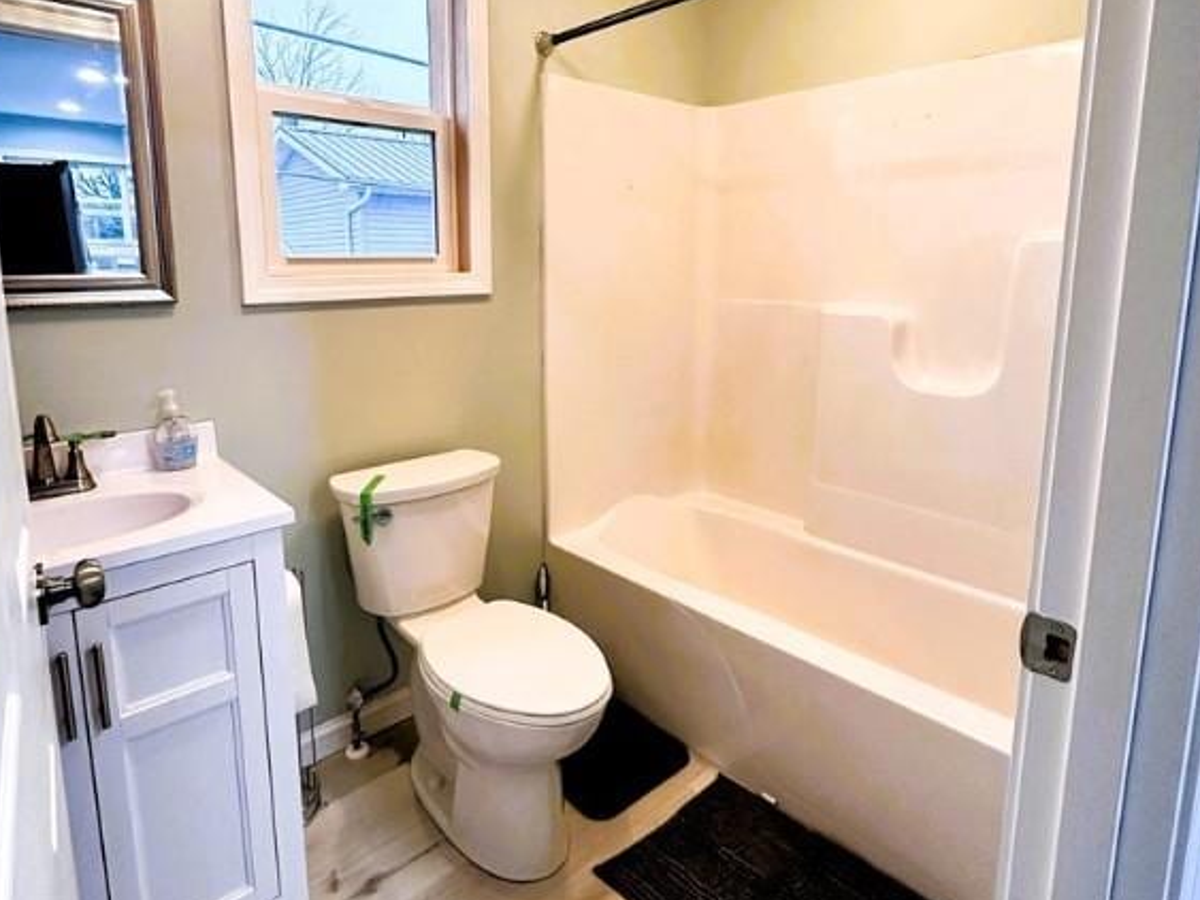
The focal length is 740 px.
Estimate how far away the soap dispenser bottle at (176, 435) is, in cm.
159.8
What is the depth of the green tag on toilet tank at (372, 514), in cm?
176.9
